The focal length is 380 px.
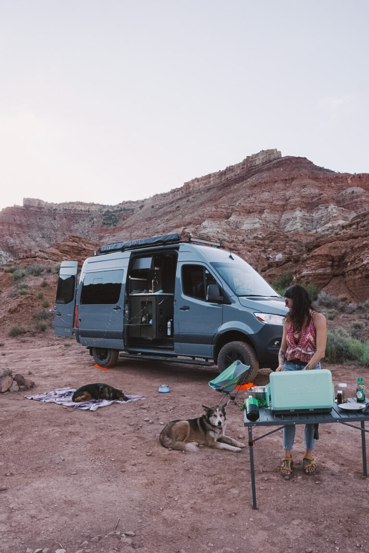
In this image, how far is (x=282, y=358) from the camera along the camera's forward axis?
4113 millimetres

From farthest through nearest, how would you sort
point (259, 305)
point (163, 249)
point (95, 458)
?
point (163, 249) → point (259, 305) → point (95, 458)

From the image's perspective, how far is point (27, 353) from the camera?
482 inches

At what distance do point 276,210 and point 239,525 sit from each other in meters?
48.5

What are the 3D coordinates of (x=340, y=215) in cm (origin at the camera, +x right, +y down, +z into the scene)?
(1727, -674, 4209)

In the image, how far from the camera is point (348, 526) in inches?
112

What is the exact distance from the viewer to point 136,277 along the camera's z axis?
965 centimetres

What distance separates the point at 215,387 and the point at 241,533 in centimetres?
302

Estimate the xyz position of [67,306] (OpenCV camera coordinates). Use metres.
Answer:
(-3.22, 0.83, 10.50)

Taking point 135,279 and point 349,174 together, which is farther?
point 349,174

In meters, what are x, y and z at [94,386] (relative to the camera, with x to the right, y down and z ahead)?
(-1.53, 1.87, 6.49)

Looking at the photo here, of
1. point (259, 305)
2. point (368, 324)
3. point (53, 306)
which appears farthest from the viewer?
point (53, 306)

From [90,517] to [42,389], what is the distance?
4.60 metres

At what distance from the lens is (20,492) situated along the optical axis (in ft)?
11.4

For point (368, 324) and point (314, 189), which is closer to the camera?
point (368, 324)

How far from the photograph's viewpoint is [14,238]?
237ft

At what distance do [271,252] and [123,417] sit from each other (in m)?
32.8

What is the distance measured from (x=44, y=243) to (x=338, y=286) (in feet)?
218

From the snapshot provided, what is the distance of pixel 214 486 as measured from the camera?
3.67 meters

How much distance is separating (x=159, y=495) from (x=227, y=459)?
106 cm

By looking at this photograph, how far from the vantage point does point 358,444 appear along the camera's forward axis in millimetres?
4633

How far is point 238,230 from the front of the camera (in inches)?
1822

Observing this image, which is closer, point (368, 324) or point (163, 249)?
point (163, 249)
